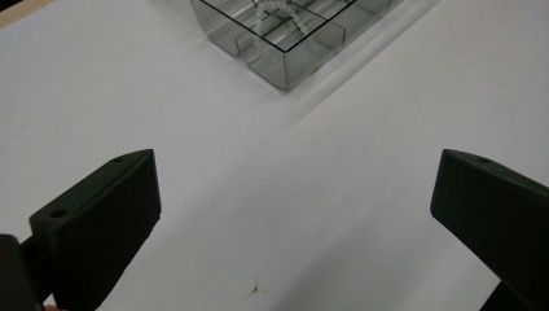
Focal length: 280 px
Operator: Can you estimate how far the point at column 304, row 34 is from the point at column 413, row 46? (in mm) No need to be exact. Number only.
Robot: 90
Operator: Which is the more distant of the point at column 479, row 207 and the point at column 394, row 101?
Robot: point at column 394, row 101
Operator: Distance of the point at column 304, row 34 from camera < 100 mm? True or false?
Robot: False
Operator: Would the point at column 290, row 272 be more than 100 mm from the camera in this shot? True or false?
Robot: True
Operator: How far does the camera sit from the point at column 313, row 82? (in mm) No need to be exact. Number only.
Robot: 224
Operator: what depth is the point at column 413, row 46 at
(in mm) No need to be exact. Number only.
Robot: 229
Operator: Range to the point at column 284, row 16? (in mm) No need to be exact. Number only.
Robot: 249
